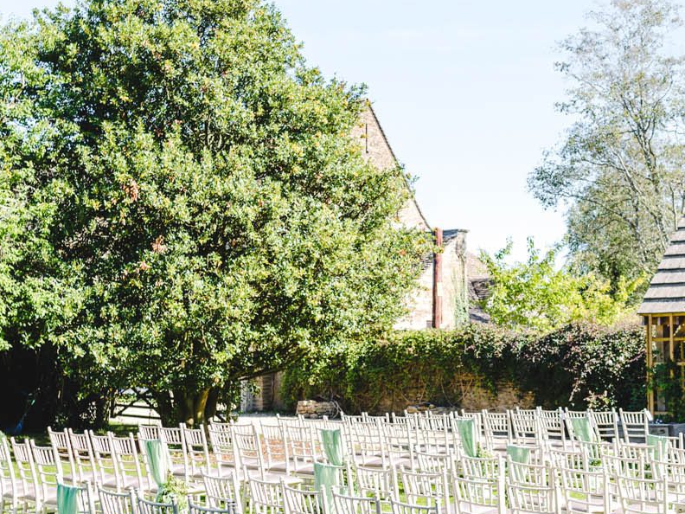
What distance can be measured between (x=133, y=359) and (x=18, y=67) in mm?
5990

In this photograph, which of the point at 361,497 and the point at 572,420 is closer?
the point at 361,497

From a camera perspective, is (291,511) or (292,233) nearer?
(291,511)

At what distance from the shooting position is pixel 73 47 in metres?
23.0

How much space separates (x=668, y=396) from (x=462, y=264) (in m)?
22.4

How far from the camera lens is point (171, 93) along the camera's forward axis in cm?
2278

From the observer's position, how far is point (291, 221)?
22.2m

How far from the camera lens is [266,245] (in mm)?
21890

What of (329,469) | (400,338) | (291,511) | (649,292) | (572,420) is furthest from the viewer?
(400,338)

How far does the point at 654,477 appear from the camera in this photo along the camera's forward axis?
1013 cm

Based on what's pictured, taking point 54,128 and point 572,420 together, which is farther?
point 54,128

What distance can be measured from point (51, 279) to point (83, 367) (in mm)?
1849

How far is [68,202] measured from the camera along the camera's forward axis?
22.3m

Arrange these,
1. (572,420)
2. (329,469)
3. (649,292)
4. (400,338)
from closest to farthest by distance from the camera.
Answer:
1. (329,469)
2. (572,420)
3. (649,292)
4. (400,338)

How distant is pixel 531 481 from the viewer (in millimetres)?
11137

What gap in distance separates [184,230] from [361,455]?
29.2 ft

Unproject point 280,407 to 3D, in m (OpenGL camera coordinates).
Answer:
(-1.82, -4.63, -34.65)

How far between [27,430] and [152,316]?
5016 millimetres

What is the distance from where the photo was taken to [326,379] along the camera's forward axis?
3075 cm

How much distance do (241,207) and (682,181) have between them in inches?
863

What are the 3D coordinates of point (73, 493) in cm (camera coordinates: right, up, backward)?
(-185, -166, -808)

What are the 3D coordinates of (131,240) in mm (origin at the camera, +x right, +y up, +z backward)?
(-4050, 322, -22542)

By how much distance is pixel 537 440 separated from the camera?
13.4 metres
